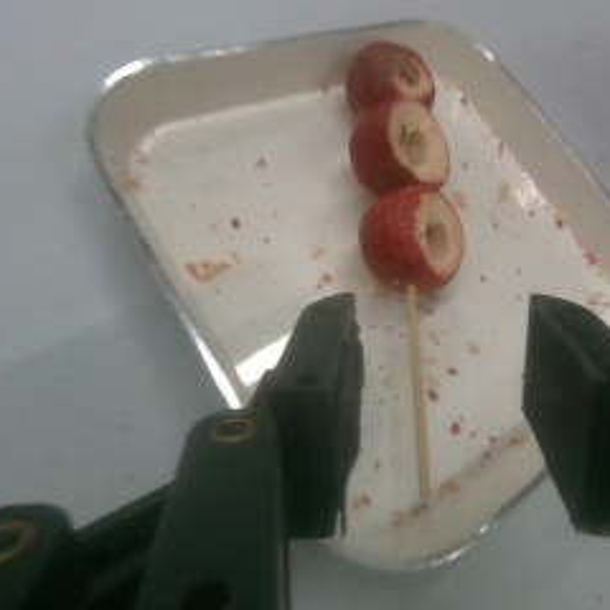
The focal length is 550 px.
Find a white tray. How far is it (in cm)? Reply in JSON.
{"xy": [222, 123], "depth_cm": 16.9}
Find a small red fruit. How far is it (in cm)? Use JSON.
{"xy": [410, 230], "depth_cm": 14.6}
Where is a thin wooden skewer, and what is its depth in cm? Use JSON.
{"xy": [413, 293], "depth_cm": 15.5}
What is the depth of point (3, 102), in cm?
15.0
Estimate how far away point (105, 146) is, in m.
0.14
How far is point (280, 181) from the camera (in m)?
0.17
